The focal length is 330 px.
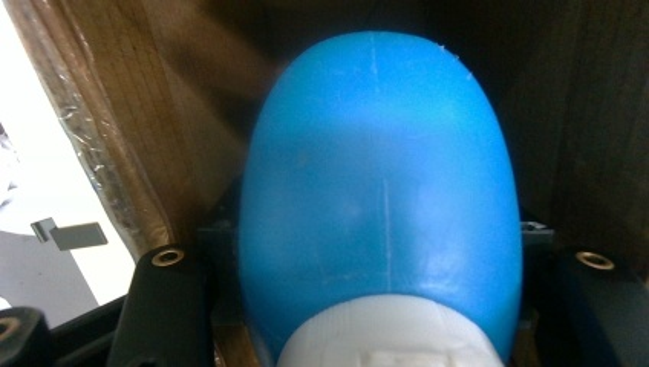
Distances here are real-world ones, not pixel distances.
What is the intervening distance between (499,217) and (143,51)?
0.081m

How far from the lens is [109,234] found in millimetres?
276

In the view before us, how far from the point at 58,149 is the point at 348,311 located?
0.921 feet

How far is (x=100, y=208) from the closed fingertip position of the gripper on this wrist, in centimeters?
24.6

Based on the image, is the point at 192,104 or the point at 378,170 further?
the point at 192,104

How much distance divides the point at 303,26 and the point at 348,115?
137mm

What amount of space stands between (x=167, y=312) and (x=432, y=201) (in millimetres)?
53

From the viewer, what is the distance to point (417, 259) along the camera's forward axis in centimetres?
6.2

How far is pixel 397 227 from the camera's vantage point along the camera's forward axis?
6.3 centimetres

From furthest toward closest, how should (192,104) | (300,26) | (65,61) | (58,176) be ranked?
1. (58,176)
2. (300,26)
3. (192,104)
4. (65,61)

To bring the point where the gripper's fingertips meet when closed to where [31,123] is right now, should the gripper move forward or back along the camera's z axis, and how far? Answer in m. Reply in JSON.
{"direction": "forward", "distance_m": 0.128}

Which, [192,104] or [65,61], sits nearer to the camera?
[65,61]

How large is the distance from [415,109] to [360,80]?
0.043 ft

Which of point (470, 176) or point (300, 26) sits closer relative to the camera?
point (470, 176)

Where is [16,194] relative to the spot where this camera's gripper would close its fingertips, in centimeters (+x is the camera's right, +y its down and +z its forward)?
(-28.2, 0.4, 17.8)

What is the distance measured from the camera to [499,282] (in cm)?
6.7

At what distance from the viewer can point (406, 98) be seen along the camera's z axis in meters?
0.069

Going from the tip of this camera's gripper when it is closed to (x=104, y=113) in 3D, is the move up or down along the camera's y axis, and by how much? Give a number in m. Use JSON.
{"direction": "up", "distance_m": 0.018}

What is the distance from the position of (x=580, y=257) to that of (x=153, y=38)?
4.02 inches

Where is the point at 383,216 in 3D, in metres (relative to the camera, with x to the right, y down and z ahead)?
(0.012, 0.006, 0.063)

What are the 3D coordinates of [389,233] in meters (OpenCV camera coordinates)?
(0.013, 0.009, 0.063)

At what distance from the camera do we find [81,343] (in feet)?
0.217

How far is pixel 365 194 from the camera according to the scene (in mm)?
65

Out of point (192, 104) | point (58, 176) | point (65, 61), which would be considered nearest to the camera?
point (65, 61)

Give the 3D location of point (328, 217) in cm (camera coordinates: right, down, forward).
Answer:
(0.1, 0.7, 6.5)

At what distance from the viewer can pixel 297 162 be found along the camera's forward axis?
68 mm

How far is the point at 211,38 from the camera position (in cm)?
10.2
